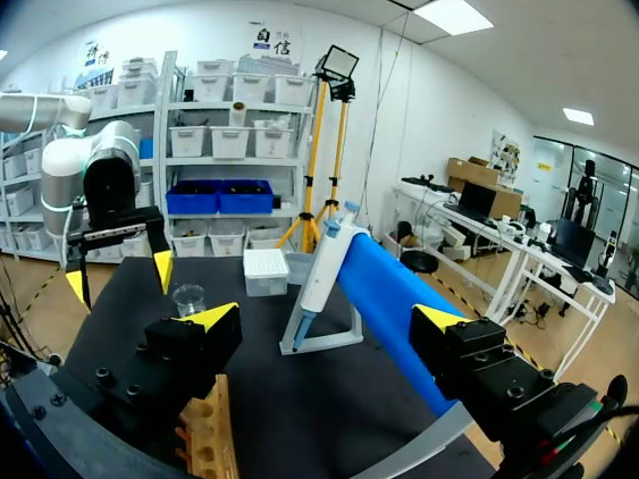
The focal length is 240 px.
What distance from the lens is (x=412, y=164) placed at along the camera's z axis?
8.891 ft

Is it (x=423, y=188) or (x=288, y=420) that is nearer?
(x=288, y=420)

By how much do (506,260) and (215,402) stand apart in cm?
375.8

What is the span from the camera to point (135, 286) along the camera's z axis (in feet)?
1.624

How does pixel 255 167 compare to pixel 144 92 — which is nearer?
pixel 144 92

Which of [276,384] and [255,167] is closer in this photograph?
[276,384]

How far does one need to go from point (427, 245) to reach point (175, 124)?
2.836m

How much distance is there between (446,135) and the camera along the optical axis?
2.706 metres

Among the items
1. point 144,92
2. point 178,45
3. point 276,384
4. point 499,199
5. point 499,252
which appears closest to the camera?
point 276,384

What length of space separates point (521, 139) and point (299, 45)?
4.631 meters

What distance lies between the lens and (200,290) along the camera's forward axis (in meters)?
0.431

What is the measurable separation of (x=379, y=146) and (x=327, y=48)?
1.250 metres

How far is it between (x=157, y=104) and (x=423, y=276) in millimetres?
2800

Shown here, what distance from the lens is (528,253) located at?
1095 millimetres

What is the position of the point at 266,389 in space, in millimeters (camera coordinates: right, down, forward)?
(-89, 249, 333)

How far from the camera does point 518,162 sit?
343.3cm

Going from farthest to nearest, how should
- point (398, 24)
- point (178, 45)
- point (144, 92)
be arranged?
point (398, 24), point (178, 45), point (144, 92)

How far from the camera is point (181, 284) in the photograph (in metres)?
0.553

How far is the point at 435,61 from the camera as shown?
2.213 metres

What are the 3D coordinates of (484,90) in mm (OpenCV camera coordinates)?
(2629, -2342, 2588)

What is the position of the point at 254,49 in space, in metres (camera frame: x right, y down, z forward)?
(-0.637, -1.778, 1.678)

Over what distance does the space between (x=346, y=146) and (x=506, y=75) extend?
2735 millimetres

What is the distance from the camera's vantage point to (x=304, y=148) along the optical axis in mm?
2081
